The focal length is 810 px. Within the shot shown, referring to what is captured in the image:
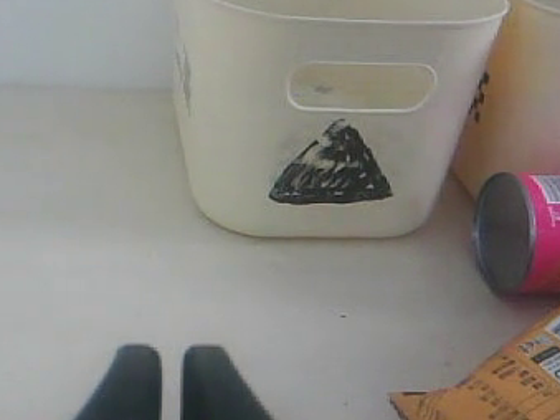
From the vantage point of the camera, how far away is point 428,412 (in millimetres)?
342

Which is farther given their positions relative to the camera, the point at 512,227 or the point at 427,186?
the point at 427,186

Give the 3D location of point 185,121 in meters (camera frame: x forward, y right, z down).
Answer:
(0.530, -0.062, -0.058)

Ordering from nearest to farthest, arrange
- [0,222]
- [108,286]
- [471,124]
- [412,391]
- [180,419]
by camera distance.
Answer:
[180,419] < [412,391] < [108,286] < [0,222] < [471,124]

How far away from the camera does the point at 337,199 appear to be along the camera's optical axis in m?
0.491

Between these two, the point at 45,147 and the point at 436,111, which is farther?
the point at 45,147

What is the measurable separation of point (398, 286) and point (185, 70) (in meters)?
0.183

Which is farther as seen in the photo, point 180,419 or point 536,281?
point 536,281

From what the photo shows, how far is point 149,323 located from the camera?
420 mm

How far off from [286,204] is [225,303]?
0.078 meters

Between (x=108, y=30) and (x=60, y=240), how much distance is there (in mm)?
234

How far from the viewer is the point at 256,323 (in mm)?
433

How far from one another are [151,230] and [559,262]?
0.229 metres

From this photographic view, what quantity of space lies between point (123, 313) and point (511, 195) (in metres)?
0.223

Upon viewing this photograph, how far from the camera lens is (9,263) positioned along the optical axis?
44.7cm

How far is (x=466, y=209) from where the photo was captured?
22.25 inches

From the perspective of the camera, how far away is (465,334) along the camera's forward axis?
448 mm

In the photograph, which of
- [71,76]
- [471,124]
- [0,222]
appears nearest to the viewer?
[0,222]

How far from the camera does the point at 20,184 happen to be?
52.4 centimetres

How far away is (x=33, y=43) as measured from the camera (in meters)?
0.637

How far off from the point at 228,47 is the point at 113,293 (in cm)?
14.7

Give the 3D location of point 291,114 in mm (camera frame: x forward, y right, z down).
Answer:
(450, 6, -52)

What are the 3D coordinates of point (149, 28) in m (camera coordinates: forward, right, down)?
(0.650, -0.105, -0.146)
